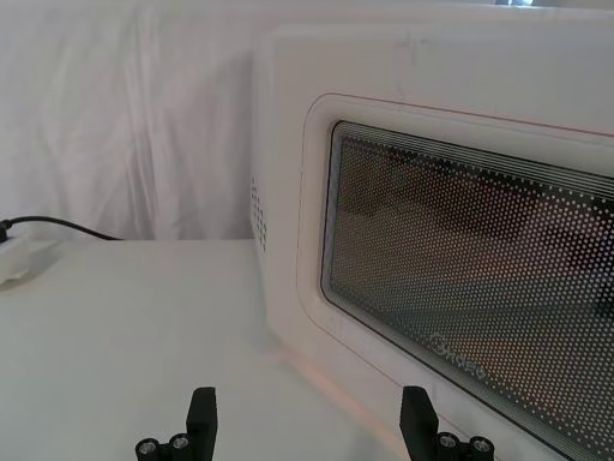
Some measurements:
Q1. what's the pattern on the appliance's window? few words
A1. Grid of small dots

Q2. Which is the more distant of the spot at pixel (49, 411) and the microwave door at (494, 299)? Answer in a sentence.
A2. The spot at pixel (49, 411) is further.

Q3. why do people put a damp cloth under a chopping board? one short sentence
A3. It stops the board from sliding around while you cut.

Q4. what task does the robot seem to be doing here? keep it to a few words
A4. Approaching or operating a microwave

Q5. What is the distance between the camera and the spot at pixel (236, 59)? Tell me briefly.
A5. Roughly 618 mm.

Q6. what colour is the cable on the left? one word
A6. Black

